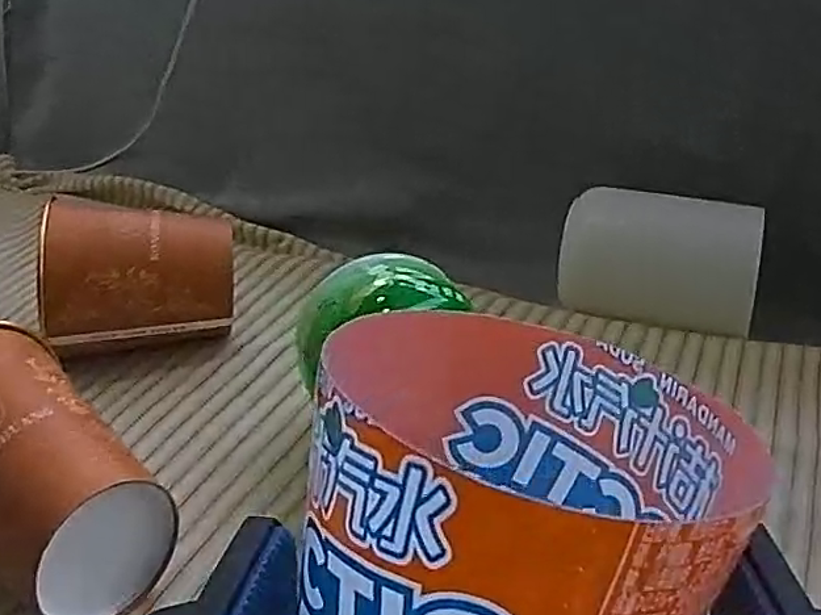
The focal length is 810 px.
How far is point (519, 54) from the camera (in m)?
0.402
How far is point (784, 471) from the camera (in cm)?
28.9
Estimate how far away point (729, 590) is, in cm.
10.3
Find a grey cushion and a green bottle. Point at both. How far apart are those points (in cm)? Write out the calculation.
Grey cushion: at (427, 71), depth ≈ 42.1 cm
Green bottle: at (369, 285), depth ≈ 26.8 cm
Gap in the image plane ≈ 12.5 cm
Depth gap = 42.1 - 26.8 = 15.3 cm
Distance = sqrt(gap in the image plane^2 + depth gap^2) = sqrt(12.5^2 + 15.3^2) = 19.8 cm
